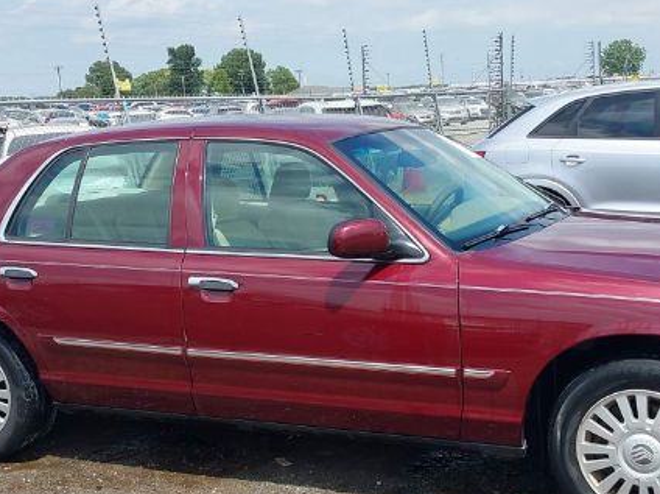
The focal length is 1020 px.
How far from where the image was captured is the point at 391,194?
14.0ft

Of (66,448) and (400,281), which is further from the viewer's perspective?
(66,448)

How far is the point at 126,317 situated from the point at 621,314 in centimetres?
218

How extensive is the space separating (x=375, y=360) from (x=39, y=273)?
1.73m

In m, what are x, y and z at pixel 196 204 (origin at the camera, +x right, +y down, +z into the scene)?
(-0.60, -0.19, 4.59)

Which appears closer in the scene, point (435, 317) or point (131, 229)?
point (435, 317)

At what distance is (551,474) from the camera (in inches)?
161

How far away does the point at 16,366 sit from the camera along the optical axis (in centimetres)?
494

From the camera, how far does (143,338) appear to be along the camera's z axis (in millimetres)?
4603

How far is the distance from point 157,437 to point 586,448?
8.02ft

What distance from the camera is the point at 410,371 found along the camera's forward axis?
4.07m

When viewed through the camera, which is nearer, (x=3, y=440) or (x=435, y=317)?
(x=435, y=317)

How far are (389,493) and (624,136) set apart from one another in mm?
5040

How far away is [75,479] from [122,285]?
1.02 metres

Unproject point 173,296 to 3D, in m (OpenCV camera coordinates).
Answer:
(-0.69, 0.22, 4.49)

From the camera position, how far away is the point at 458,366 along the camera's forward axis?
400 centimetres

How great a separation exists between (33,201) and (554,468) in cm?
277

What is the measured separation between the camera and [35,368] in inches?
196

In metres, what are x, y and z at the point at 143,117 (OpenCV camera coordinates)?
(-2.91, -2.02, 16.06)

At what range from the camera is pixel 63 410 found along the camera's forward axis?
16.5ft

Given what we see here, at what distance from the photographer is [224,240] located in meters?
4.51
